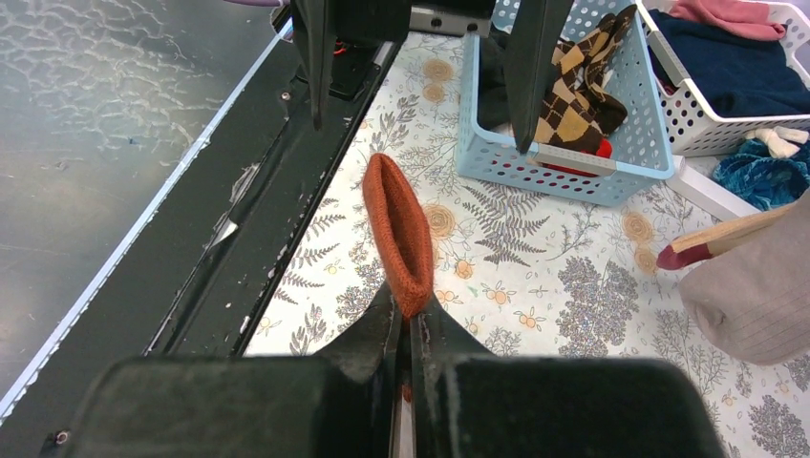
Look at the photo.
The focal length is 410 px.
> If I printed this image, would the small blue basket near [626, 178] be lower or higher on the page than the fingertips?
Higher.
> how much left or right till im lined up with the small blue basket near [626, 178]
Right 217 millimeters.
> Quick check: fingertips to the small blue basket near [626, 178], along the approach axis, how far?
Around 224 millimeters.
